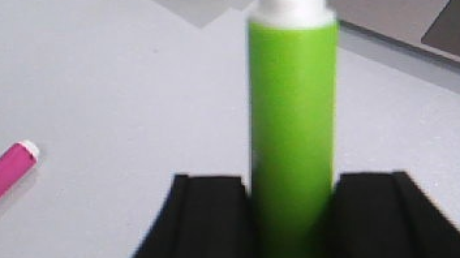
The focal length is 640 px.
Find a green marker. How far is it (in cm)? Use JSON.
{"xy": [293, 30], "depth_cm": 9.5}
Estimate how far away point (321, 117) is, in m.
0.101
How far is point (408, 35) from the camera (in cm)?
39.7
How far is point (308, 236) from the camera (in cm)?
10.7
